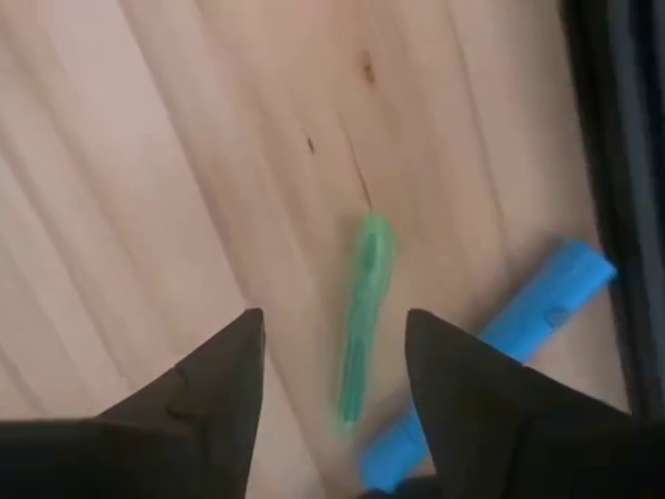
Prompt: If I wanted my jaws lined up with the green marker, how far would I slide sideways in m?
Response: About 0.014 m right, I think.

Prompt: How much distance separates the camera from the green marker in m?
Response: It's about 0.168 m away.

